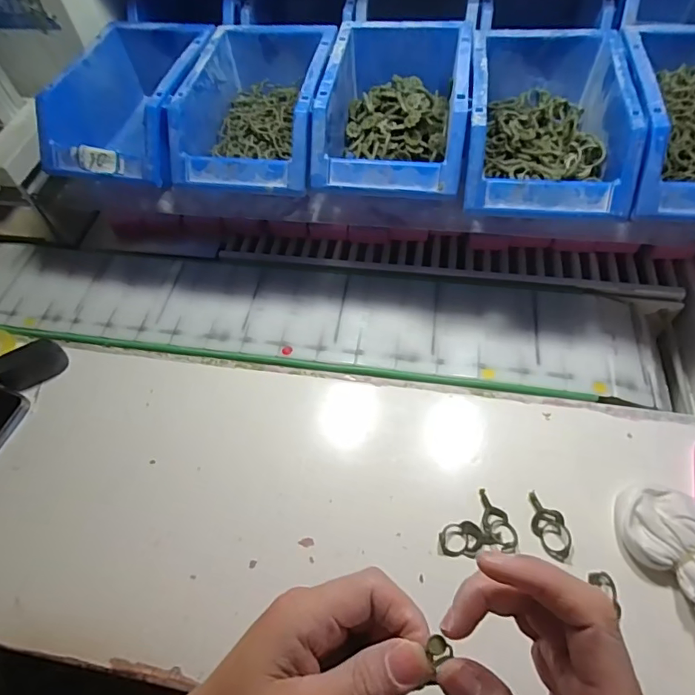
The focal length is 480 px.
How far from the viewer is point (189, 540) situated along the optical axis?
0.39 meters

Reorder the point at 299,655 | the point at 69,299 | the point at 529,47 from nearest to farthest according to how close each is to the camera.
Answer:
the point at 299,655 < the point at 529,47 < the point at 69,299

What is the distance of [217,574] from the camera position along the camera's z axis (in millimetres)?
377

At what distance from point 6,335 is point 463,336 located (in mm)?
473

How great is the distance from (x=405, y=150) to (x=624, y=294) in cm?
26.7

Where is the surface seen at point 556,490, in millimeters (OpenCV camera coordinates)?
(170, 116, 399)

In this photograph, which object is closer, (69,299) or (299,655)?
(299,655)

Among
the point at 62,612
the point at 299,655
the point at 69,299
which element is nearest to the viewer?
the point at 299,655

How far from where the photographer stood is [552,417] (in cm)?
43.0

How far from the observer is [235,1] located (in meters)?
0.49

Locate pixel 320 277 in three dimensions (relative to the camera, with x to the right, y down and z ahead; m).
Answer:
(-0.029, -0.076, 0.520)

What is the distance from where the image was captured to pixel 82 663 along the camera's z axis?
34.9 cm

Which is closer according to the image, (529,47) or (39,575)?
(39,575)

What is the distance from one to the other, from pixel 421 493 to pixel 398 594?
183 mm

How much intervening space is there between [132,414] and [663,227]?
0.49 metres

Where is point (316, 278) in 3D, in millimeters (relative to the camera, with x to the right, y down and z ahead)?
(-34, -76, 521)

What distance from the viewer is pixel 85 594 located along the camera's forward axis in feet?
1.23

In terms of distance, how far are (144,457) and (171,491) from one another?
0.04 meters

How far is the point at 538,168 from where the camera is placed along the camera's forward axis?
0.39m

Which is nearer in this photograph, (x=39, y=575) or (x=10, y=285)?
(x=39, y=575)

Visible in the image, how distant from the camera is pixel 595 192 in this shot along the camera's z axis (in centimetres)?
36.4

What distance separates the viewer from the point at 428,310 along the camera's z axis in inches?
19.16

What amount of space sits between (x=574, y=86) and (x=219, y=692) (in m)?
0.53
